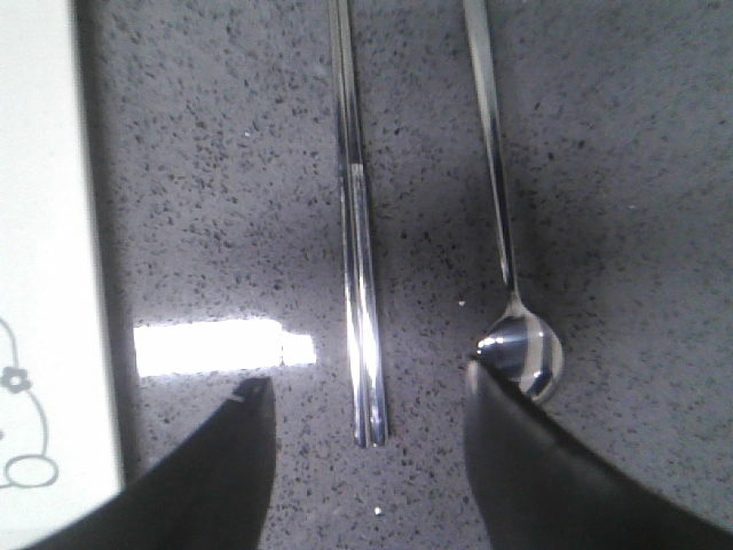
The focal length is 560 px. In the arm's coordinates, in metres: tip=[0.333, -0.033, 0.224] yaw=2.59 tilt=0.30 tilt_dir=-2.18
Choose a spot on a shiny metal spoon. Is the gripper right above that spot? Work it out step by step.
Shiny metal spoon: at (520, 344)
Going straight down, the gripper lands at: (370, 325)
Error right in the picture ≈ 0.062 m
Error up in the picture ≈ -0.010 m
Picture right, in the arm's axes = (cos(yaw), sin(yaw)) = (cos(2.59), sin(2.59)) = (-0.852, 0.524)
Picture up, in the arm's axes = (-sin(yaw), cos(yaw)) = (-0.524, -0.852)
Move = error right · picture right + error up · picture up = 0.062 · (-0.852, 0.524) + (-0.010) · (-0.524, -0.852) = (-0.048, 0.041) m
Target = tip + move = (0.333, -0.033) + (-0.048, 0.041) = (0.285, 0.008) m
Length of the move = √((-0.048)² + 0.041²) = 0.063 m
Lined up (within 0.02 m)? 0.063 ≥ 0.02, so no
